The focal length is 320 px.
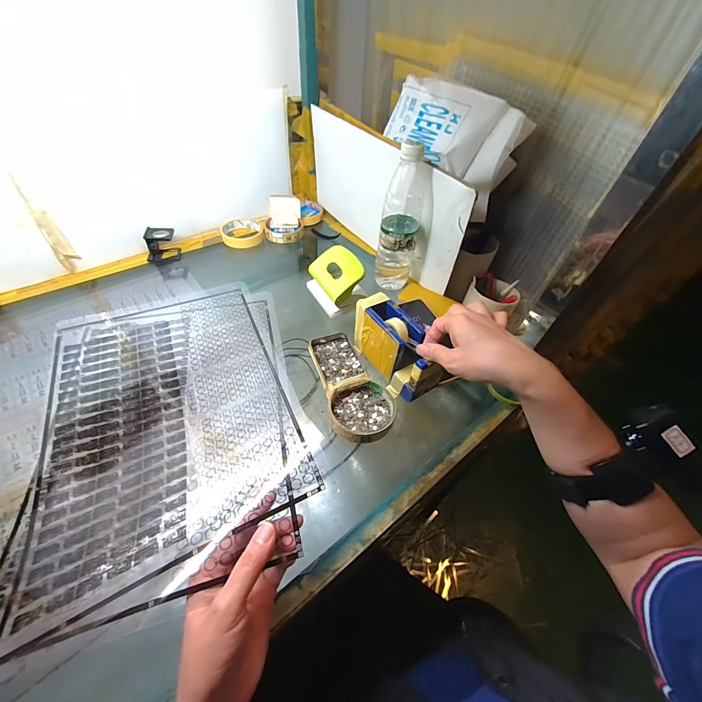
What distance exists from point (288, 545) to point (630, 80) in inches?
24.05

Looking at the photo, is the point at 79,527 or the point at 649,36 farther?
the point at 649,36

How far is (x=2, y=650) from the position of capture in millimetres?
236

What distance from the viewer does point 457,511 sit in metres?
1.072

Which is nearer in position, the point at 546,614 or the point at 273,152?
the point at 273,152

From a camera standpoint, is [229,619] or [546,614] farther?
[546,614]

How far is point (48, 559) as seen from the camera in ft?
0.921

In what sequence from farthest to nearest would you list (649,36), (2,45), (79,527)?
1. (2,45)
2. (649,36)
3. (79,527)

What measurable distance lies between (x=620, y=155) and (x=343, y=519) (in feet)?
1.990

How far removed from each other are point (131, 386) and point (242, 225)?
0.432 metres

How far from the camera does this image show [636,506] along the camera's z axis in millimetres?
261

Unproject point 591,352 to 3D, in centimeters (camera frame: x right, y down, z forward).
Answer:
(76.0, 0.6, 100.0)

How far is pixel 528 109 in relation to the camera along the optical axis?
1.543 feet

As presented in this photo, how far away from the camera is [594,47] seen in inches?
15.11

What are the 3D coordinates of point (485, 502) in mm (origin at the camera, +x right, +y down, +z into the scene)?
(454, 513, 1074)

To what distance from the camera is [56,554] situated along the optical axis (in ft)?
0.927

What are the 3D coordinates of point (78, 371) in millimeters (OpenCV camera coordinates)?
(-369, 28, 429)

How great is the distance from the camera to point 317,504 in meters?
0.491

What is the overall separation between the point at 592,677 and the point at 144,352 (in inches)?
50.69

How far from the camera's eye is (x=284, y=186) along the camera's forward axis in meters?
0.721

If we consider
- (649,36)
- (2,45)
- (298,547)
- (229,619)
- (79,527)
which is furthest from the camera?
(2,45)

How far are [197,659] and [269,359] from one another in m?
0.307

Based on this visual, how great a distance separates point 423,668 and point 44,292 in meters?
0.787
